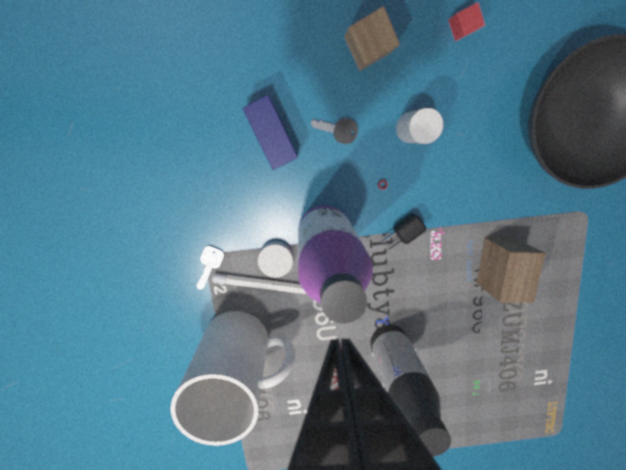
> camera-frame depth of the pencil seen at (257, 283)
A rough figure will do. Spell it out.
Three hundred eighty-four millimetres
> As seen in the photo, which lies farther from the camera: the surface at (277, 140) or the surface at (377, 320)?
The surface at (377, 320)
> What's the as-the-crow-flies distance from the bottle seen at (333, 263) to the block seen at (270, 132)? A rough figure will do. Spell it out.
One hundred fifty-one millimetres
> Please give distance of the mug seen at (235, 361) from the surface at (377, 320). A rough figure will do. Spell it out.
One hundred eighty millimetres
